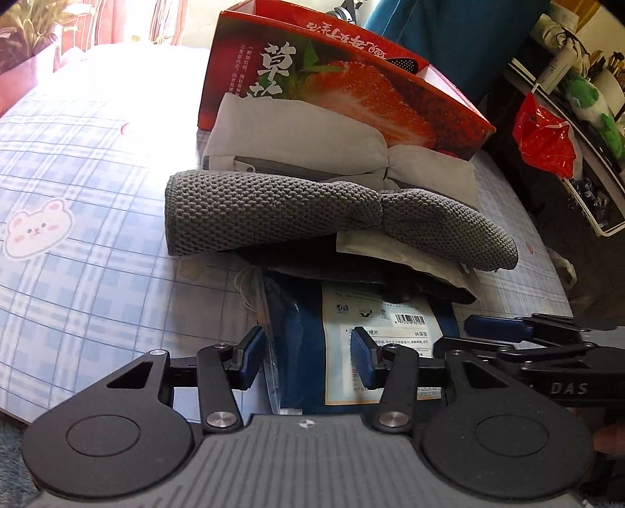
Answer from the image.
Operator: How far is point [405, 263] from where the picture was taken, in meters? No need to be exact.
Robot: 0.19 meters.
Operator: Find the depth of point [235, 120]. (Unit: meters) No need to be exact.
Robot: 0.20 meters.
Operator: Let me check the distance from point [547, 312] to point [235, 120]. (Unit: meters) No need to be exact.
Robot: 0.49 meters.
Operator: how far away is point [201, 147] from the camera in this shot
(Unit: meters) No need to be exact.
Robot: 0.25 meters.
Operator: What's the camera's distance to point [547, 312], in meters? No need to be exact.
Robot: 0.34 meters.
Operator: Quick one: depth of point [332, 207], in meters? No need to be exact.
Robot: 0.16 meters.
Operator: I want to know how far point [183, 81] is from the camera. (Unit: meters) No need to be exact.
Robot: 0.31 meters.
